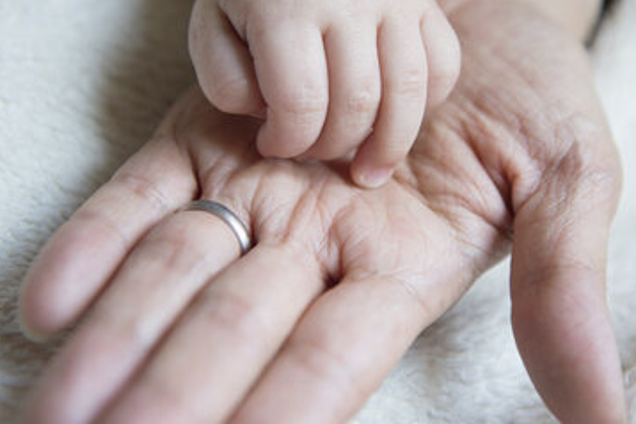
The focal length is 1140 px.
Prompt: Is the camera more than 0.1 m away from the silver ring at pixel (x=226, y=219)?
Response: Yep

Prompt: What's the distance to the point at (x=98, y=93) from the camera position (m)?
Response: Seen from the camera, the point at (x=98, y=93) lies at a depth of 0.361 m.

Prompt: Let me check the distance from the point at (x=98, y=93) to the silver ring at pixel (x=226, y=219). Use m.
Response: A straight line from the point at (x=98, y=93) to the silver ring at pixel (x=226, y=219) would be 0.078 m long.

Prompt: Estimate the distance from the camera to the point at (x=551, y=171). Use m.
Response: The point at (x=551, y=171) sits 0.329 m from the camera.

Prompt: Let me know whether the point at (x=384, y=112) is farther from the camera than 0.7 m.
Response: Nope

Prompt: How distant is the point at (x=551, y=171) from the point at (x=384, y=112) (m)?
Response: Between the point at (x=384, y=112) and the point at (x=551, y=171), the distance is 0.054 m.

